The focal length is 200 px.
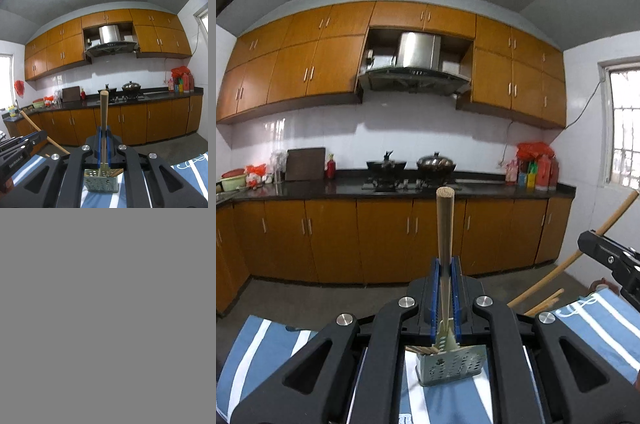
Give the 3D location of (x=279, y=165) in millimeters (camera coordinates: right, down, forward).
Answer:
(-1422, -430, 1496)

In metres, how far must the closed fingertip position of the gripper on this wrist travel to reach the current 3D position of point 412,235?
1.31

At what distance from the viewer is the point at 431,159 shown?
5.033ft

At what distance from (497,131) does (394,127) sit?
1056 millimetres

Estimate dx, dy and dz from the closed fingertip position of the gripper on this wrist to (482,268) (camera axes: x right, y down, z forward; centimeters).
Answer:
(45.7, 45.8, 152.4)

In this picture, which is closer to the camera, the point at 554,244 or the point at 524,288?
the point at 524,288

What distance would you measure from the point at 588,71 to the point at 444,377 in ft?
8.09

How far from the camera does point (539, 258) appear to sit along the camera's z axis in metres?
1.77

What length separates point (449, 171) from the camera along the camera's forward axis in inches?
62.02

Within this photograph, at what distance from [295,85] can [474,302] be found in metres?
1.82

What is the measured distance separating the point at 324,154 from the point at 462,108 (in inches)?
53.21

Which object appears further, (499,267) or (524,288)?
(499,267)

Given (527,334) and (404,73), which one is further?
(404,73)

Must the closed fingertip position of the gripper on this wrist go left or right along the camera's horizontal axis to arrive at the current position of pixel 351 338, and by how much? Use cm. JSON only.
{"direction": "left", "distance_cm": 3.9}

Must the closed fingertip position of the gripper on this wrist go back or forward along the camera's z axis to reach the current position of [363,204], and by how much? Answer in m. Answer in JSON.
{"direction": "forward", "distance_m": 1.166}

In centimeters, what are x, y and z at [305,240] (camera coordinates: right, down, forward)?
(-91.2, 20.7, 127.5)

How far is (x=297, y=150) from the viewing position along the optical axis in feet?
5.08

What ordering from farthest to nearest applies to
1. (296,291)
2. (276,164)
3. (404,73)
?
(276,164)
(296,291)
(404,73)

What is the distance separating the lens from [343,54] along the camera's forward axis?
3.629 feet

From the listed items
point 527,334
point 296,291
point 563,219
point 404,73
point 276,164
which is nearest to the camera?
point 527,334

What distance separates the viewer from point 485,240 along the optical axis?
156.7cm

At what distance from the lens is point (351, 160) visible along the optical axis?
1.73 metres

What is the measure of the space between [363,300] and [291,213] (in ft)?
2.70

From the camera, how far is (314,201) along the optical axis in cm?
121.3

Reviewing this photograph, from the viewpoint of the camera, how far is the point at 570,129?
5.213 ft

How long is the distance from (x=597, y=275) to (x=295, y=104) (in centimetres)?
312.1

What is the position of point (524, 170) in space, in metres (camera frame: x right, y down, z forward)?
(1.026, -0.445, 1.945)
